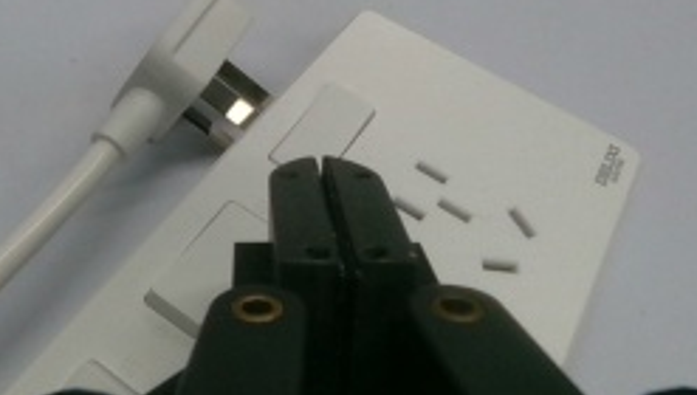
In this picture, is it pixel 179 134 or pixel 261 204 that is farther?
pixel 179 134

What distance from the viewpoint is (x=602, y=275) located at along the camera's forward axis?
0.581 ft

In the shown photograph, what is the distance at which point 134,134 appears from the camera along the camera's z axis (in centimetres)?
14.1

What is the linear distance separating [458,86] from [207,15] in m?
0.07

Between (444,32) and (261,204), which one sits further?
(444,32)

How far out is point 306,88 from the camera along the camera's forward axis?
0.16 m

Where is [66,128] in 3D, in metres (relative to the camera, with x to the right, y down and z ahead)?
(-0.080, -0.019, 0.164)

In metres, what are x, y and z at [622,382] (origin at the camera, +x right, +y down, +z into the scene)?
(0.065, 0.045, 0.161)

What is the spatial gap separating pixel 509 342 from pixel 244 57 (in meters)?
0.15

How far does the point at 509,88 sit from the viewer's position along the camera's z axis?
0.564 feet

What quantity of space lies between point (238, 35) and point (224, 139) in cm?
2.8

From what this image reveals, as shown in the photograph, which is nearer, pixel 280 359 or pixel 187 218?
pixel 280 359

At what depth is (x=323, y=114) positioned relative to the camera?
152 mm

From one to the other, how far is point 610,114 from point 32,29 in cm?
18.8

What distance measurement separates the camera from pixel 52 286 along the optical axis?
140mm

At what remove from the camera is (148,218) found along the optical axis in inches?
6.12

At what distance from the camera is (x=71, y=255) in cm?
14.5
